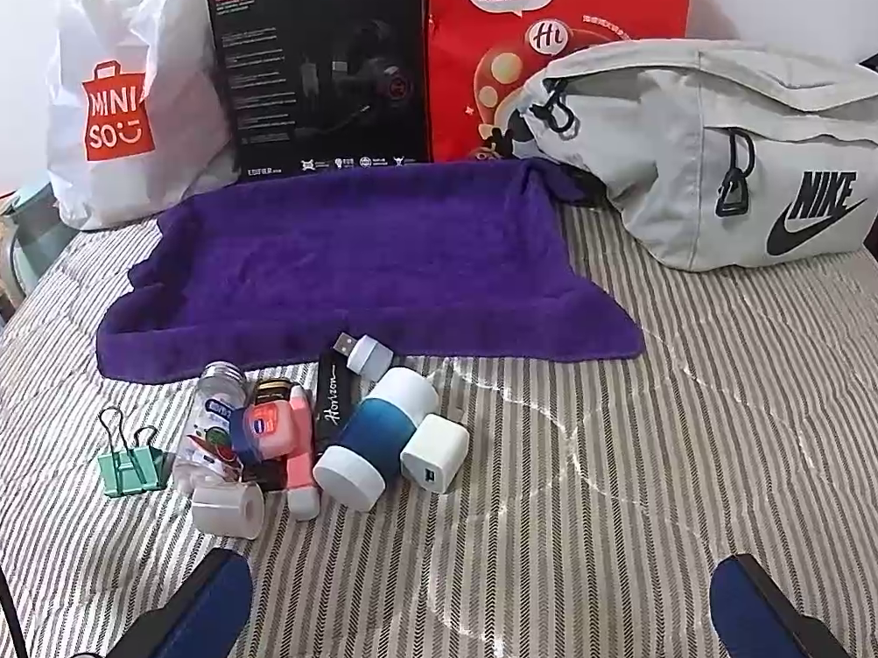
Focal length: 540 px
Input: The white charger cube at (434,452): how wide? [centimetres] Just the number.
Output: 2.9
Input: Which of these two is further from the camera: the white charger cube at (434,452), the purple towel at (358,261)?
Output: purple towel
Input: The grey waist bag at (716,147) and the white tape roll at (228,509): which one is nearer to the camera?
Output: white tape roll
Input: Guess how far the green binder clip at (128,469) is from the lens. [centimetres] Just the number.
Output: 27.5
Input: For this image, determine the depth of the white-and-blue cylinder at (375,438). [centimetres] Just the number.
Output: 26.8
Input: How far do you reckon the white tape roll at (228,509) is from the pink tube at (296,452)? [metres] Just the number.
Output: 0.053
